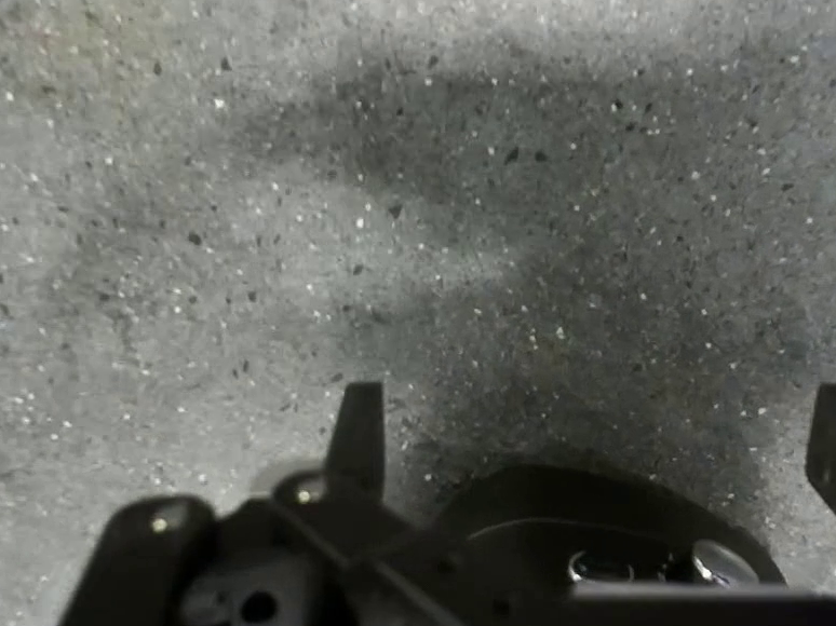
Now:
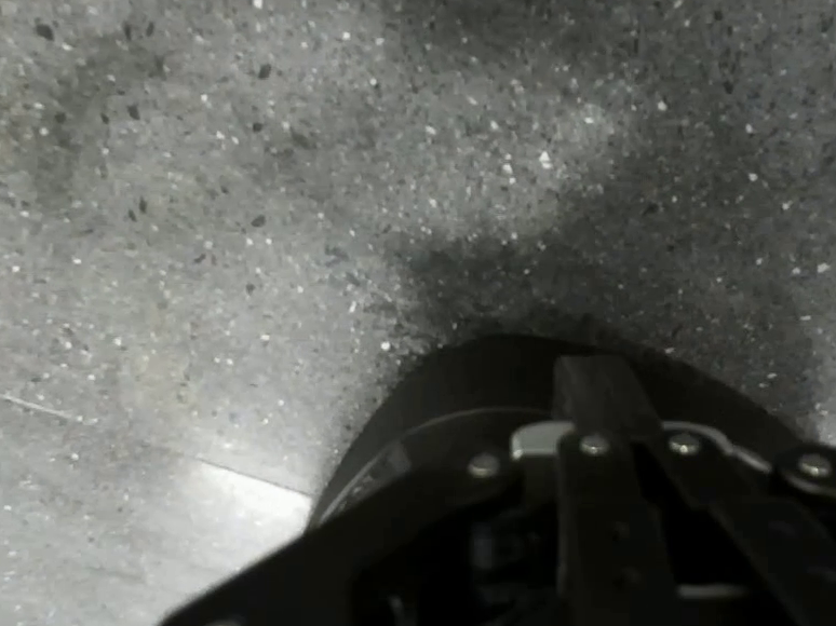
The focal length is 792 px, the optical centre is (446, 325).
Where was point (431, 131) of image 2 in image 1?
[478, 311]
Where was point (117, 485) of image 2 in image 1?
hidden
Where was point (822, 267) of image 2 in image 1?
[762, 410]
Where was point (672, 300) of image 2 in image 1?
[653, 437]
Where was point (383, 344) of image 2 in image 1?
[426, 476]
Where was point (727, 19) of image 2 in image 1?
[686, 241]
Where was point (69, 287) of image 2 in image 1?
[170, 432]
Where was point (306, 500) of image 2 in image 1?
hidden
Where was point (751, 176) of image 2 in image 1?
[707, 344]
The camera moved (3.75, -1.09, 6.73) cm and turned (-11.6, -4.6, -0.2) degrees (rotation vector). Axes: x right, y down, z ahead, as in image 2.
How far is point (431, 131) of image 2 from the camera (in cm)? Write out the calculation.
In image 1: (478, 311)
Lens distortion: small
With the camera's turn undone = (478, 311) rotated by (11.6, 4.6, 0.2) degrees = (544, 147)
Shift in x = 544 - 431 = 113 px
Pixels from centre = 544 - 446 = 98 px
Depth = (focal length × move right - pixels from centre × move ahead) / shift = (792 × 3.75 - 98 × 6.73) / 113 = (2970 - 659.54) / 113 = 2310.46 / 113 = 20.4 cm
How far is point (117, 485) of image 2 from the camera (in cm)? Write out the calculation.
In image 1: hidden, so can't triangulate
Depth ≈ 32.0 cm
